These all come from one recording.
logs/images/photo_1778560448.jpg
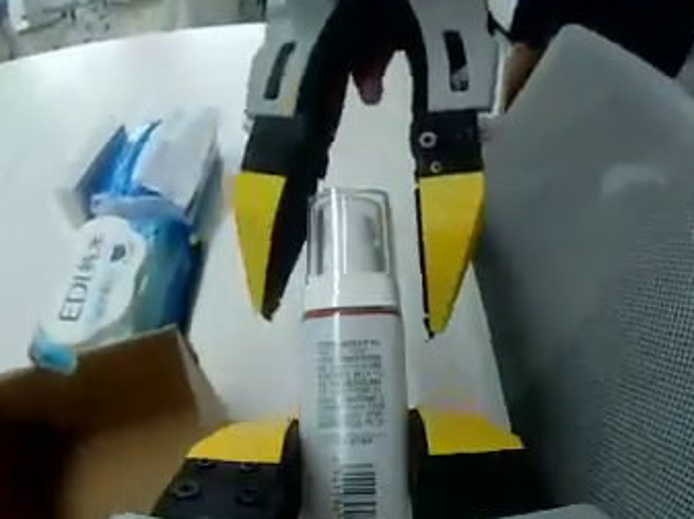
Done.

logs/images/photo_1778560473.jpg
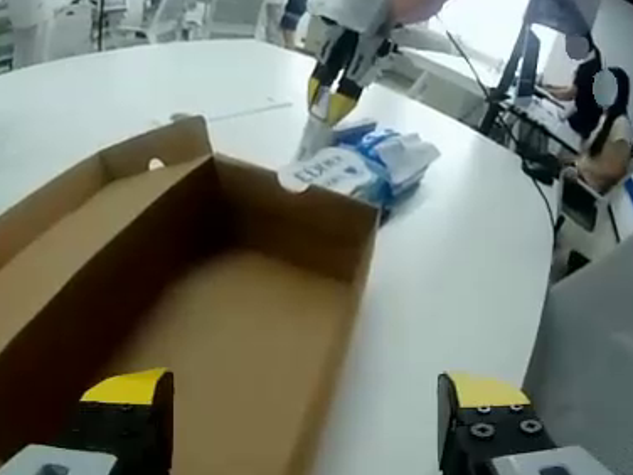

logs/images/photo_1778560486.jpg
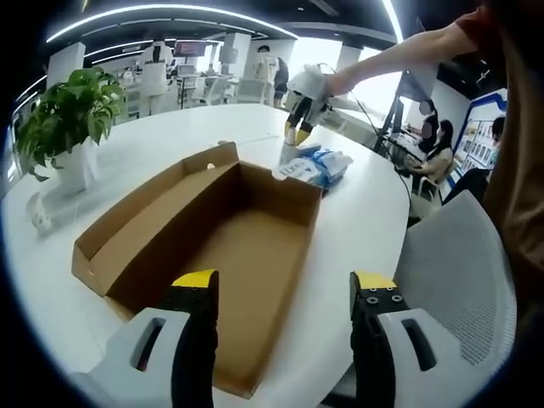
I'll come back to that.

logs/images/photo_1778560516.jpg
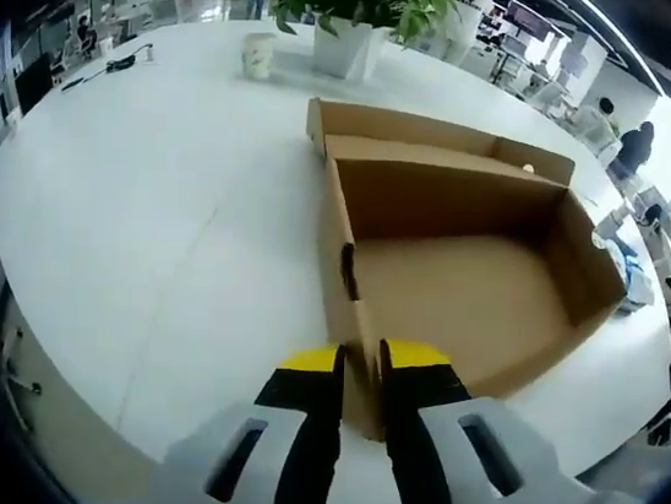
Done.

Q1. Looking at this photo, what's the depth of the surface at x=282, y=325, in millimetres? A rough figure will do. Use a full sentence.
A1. Along the camera's viewing axis, the surface at x=282, y=325 is 182 mm out.

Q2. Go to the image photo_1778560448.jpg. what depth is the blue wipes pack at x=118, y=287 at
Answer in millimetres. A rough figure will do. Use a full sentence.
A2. Measured from the camera, the blue wipes pack at x=118, y=287 is 262 mm away.

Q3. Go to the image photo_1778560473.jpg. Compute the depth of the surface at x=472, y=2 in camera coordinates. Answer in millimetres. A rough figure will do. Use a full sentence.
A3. The surface at x=472, y=2 has a depth from the camera of 3576 mm.

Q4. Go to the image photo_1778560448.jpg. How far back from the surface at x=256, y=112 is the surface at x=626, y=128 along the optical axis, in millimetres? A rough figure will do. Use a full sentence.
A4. Seen from the camera, the surface at x=626, y=128 lies further off than the surface at x=256, y=112 by about 99 mm.

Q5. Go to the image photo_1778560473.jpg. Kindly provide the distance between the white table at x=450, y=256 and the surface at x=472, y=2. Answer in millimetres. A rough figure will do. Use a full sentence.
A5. The real-world distance between the white table at x=450, y=256 and the surface at x=472, y=2 is approximately 4779 mm.

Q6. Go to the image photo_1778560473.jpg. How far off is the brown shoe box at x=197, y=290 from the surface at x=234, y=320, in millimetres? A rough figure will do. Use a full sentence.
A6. In the real scene, the surface at x=234, y=320 and the brown shoe box at x=197, y=290 are separated by 43 mm, point to point.

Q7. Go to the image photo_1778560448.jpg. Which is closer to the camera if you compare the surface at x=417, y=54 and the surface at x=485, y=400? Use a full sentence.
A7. Comparing how far the surface at x=417, y=54 and the surface at x=485, y=400 are from the camera, the nearer is the surface at x=417, y=54.

